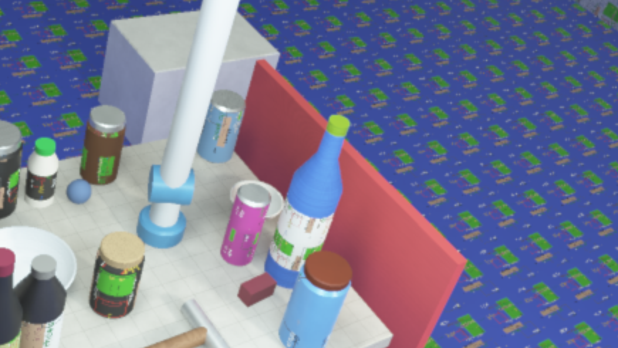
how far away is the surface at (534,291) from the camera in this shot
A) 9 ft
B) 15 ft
A
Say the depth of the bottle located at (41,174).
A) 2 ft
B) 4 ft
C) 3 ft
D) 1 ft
B
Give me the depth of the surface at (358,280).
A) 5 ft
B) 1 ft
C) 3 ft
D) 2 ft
A
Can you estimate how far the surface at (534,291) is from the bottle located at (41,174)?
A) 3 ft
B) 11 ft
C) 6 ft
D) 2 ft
C
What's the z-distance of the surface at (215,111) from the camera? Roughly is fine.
5 ft
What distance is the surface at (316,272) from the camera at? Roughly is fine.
4 ft
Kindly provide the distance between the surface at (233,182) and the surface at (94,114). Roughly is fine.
1 ft
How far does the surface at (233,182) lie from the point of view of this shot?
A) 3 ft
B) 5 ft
B
